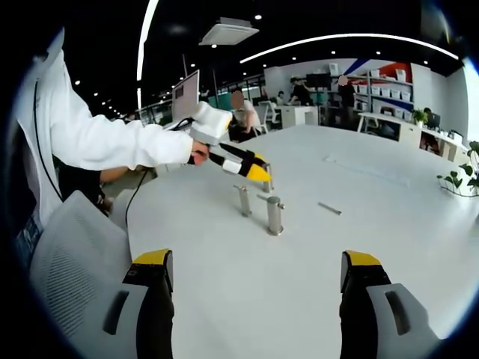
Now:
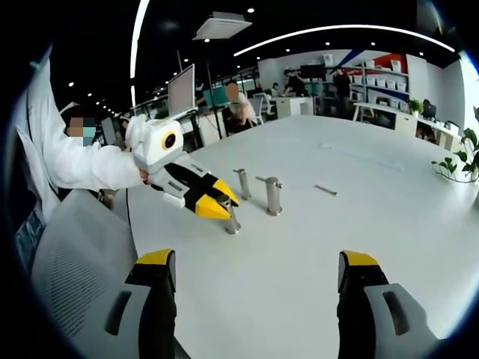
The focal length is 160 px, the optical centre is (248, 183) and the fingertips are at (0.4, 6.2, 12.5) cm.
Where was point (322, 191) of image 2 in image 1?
[326, 209]
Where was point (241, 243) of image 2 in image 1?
[241, 259]
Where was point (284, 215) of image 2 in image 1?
[286, 234]
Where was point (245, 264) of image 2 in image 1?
[243, 282]
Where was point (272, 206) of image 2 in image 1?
[273, 225]
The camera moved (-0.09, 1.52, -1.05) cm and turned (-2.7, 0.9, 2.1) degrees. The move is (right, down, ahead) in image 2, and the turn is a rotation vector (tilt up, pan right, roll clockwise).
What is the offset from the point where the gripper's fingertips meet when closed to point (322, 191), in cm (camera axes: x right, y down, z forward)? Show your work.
Same point in image 1: (326, 209)
Lens distortion: small
With the camera's turn undone = (326, 209) rotated by (2.7, -0.9, -2.1) degrees = (323, 198)
Parallax in y = 198 - 191 = 7 px, too small to triangulate
Depth by eye ~ 29.5 cm
Right of the camera ~ 14.7 cm
Down from the camera ~ 1.6 cm
Offset = (right, down, depth) - fingertips = (14.7, 1.6, 29.5) - (0.4, 6.2, 12.5) = (14.3, -4.6, 17.0) cm
Between the fingers? no
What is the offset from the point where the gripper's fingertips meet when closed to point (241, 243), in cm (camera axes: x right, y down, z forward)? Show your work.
Same point in image 1: (241, 259)
Lens distortion: too large to triangulate
Depth by eye ~ 22.5 cm
Right of the camera ~ -1.1 cm
Down from the camera ~ 8.9 cm
Offset = (right, down, depth) - fingertips = (-1.1, 8.9, 22.5) - (0.4, 6.2, 12.5) = (-1.5, 2.7, 10.0) cm
Between the fingers? no
